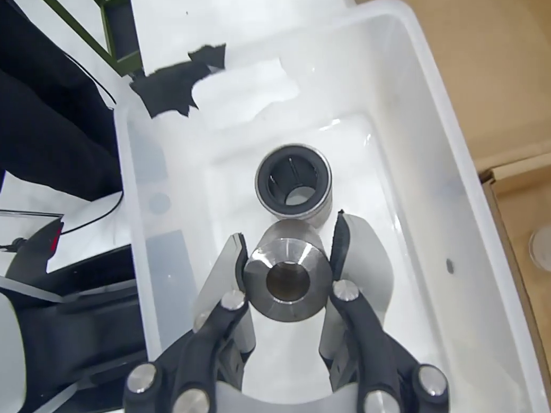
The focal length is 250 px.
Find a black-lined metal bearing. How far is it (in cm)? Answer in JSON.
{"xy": [294, 185], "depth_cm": 20.7}
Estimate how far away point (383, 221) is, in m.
0.22
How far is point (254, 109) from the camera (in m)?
0.21
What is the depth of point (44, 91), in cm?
48.9
